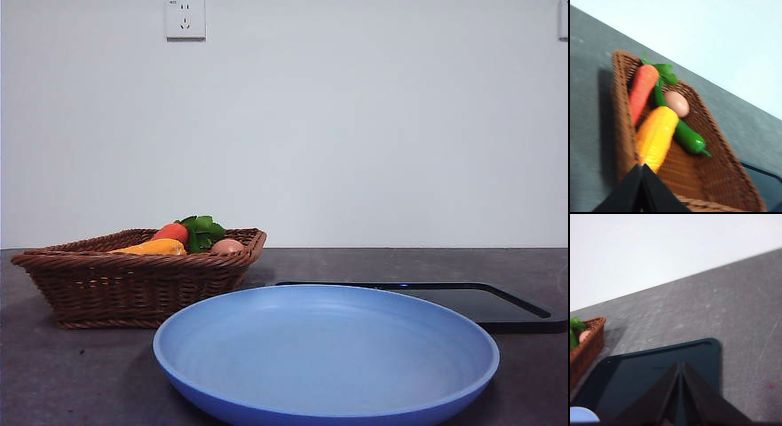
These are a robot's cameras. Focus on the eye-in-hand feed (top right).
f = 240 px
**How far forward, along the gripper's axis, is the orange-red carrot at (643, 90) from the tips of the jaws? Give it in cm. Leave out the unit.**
25.5

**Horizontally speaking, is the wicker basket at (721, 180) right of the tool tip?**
Yes.

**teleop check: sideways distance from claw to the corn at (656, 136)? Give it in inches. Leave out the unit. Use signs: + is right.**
0.7

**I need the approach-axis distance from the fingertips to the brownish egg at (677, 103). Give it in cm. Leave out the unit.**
30.7

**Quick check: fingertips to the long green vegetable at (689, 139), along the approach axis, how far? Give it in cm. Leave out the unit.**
22.9

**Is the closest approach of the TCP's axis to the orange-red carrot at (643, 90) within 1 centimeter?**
No.

